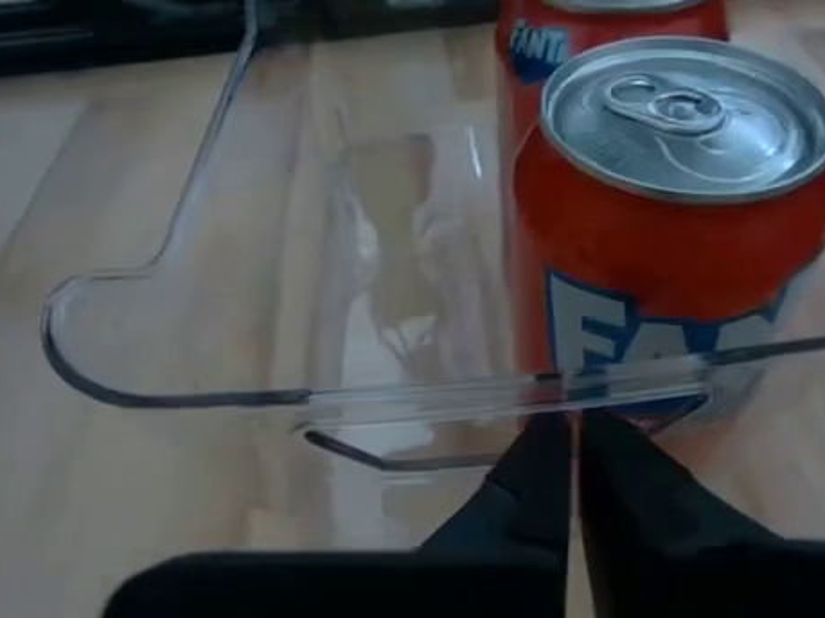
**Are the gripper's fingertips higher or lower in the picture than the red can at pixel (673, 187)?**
lower

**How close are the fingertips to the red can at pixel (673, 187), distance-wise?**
roughly 0.049 meters

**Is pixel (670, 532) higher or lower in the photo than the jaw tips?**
lower

